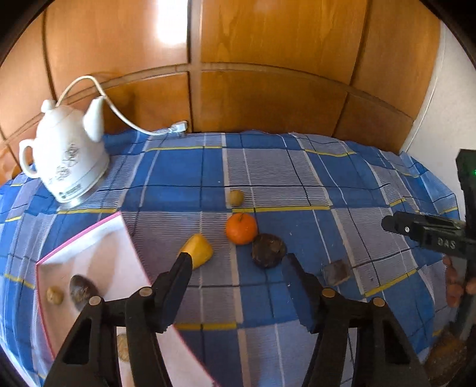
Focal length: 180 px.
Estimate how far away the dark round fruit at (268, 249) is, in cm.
21.6
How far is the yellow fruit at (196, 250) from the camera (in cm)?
19.9
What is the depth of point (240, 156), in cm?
34.0
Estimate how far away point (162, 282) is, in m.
0.075
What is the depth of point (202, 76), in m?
0.304
